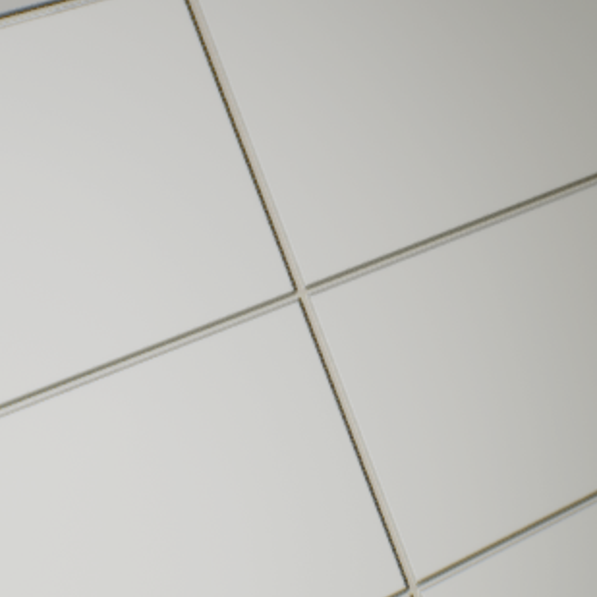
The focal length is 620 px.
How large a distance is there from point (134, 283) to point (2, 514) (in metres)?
0.36

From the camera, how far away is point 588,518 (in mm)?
1021

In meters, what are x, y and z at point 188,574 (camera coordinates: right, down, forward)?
(-0.15, 0.39, 0.99)

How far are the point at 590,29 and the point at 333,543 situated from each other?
92cm

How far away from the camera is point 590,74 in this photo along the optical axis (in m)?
0.93

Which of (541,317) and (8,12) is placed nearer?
(8,12)

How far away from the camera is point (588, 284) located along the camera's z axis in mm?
972

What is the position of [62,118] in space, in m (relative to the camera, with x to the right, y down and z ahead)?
(-0.32, -0.26, 0.90)

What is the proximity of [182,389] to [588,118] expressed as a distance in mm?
768

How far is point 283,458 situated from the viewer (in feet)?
3.21

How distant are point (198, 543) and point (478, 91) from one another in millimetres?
805

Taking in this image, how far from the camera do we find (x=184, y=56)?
2.95 ft

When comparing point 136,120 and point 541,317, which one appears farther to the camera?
point 541,317

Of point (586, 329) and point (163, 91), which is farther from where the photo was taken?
point (586, 329)

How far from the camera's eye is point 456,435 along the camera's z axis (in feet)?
3.25

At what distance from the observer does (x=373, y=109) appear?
3.02 feet

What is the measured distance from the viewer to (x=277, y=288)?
95 centimetres

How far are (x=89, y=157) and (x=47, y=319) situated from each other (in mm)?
233

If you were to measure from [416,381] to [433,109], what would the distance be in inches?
16.9

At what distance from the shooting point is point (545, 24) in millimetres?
915

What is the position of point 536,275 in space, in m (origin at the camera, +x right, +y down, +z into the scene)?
(0.39, -0.04, 0.97)
